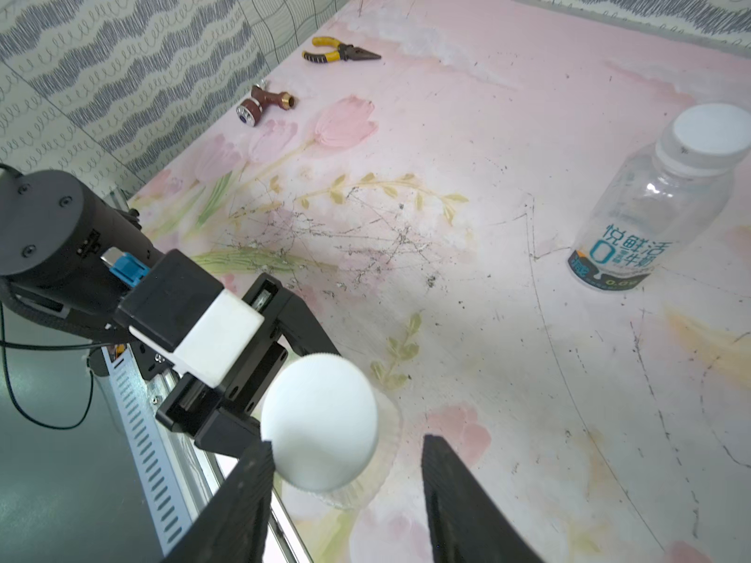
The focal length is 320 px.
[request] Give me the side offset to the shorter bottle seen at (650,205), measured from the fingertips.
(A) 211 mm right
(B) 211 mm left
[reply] A
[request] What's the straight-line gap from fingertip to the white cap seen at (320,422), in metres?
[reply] 0.013 m
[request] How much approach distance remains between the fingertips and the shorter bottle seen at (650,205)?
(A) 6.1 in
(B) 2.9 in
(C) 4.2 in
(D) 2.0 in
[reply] A
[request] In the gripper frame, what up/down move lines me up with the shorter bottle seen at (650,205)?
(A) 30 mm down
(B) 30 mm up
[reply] B
